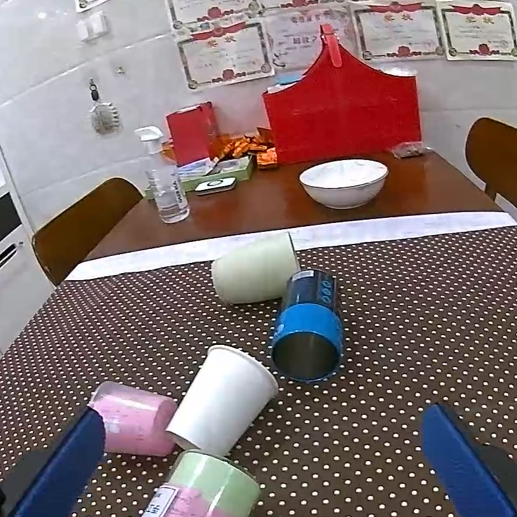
- If a robot wrongly reported which side of the blue can-shaped cup located at (307, 347) the pink cup located at (134, 416) is on, what did it report, left or right?
A: left
B: right
- B: right
- To tow the white bowl located at (353, 190) toward the nearer side edge of the picture, do you pull it right?
A: yes
B: no
- A: yes
- When pixel columns are numbered from the right, which object has the smaller column index, the white paper cup located at (233, 387) or the pink cup located at (134, 416)?
A: the white paper cup
B: the pink cup
- A: the white paper cup
- Suppose a robot must pull the white bowl located at (353, 190), not push it, so it ends up further off-centre in the image. Which side of the white bowl located at (353, 190) should the gripper hold, right or left?
A: right
B: left
- A: right
